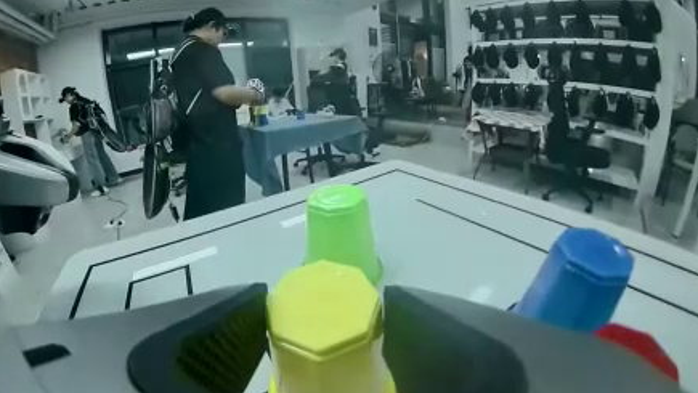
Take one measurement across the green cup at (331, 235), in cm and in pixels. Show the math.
Actual size ≈ 5.0 cm
Opposite edges: (307, 235), (373, 235)
Apparent size = 373 - 307 = 66 px
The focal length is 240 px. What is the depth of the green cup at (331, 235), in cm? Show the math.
Depth = focal length × actual size / apparent size = 240 × 5.0 / 66 = 18.2 cm
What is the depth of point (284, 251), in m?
0.247
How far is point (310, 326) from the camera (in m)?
0.077
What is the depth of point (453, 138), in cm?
366.7
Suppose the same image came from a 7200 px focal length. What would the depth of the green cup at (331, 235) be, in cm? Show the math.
Depth = focal length × actual size / apparent size = 7200 × 5.0 / 66 = 545.5 cm
